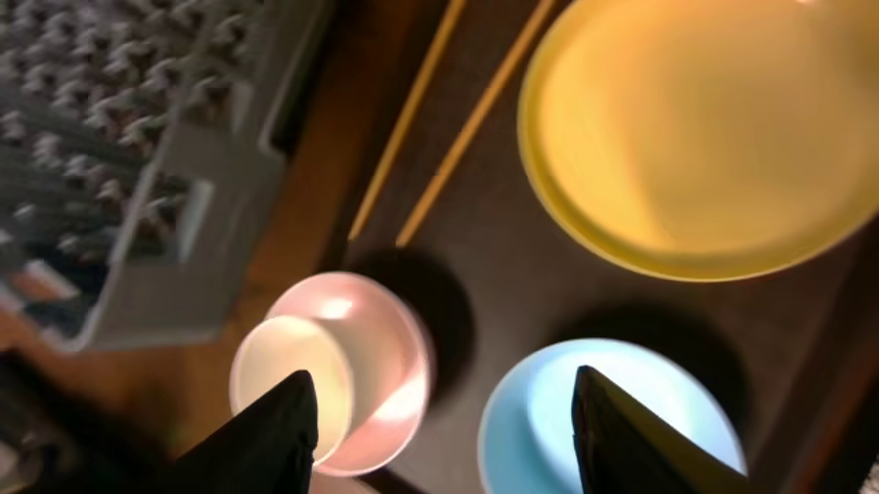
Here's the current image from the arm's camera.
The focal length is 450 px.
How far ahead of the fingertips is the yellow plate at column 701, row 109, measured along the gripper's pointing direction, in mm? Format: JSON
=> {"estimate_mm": 188}
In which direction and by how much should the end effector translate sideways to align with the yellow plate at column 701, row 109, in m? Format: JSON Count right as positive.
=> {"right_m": 0.149}
